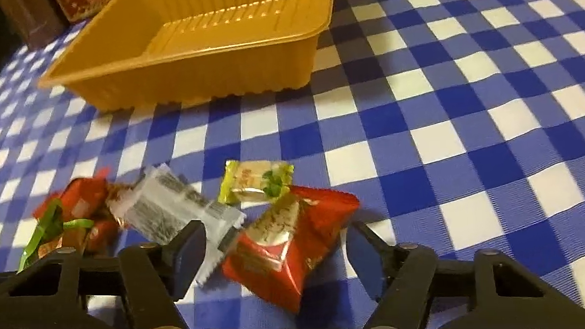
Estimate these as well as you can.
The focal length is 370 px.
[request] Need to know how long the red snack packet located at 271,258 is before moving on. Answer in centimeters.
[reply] About 5.9 cm.
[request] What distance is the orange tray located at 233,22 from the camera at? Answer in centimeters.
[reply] About 38.6 cm.
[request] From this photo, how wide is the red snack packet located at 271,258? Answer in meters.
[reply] About 0.037 m.
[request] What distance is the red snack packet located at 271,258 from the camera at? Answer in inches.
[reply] About 6.3 in.
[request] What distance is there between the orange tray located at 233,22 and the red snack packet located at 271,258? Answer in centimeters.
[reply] About 29.3 cm.
